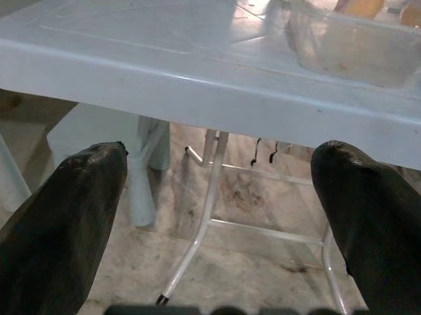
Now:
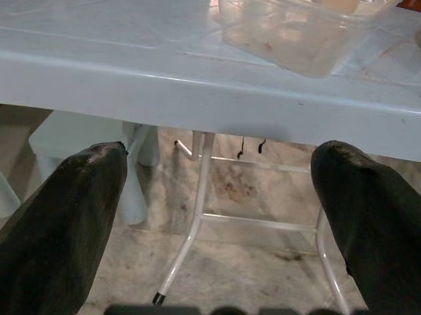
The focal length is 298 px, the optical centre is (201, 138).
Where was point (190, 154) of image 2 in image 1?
[200, 160]
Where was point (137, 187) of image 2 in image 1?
[147, 190]
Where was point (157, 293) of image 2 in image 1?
[161, 295]
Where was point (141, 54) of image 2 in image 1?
[175, 58]
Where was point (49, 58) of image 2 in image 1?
[94, 57]
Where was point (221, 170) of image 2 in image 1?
[229, 178]
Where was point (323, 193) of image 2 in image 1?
on the gripper
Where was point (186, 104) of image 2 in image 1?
[214, 105]
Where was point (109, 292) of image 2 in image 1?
[114, 291]
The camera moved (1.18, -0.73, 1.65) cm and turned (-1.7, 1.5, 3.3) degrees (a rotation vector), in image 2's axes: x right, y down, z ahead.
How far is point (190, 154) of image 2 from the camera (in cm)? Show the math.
Same point in image 1: (200, 160)
Lens distortion: small
Without the rotation = (200, 160) rotated by (1.7, -1.5, -3.3) degrees = (193, 151)
Parallax in x = 193 - 190 = 3 px, too small to triangulate
Depth ≈ 116.7 cm
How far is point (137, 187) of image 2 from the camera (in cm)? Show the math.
Same point in image 1: (147, 190)
Lens distortion: small
Without the rotation = (147, 190) rotated by (1.7, -1.5, -3.3) degrees = (142, 184)
Parallax in x = 142 - 137 = 5 px, too small to triangulate
Depth ≈ 85.1 cm
